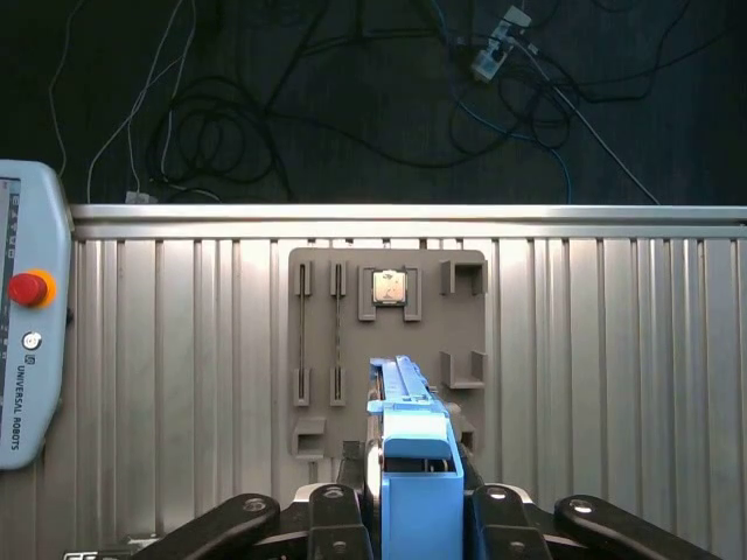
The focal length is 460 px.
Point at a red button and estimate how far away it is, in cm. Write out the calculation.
Pixel: (27, 288)
Endpoints: (28, 273), (28, 306)
Span in the image = 306 − 273 = 33 px
Real span ≈ 3.0 cm
Distance from the camera = focal length × real span / span in the image = 460 × 3.0 / 33 = 41.8 cm
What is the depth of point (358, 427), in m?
0.48
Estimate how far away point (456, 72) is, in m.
1.32
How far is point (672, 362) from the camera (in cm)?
50.7
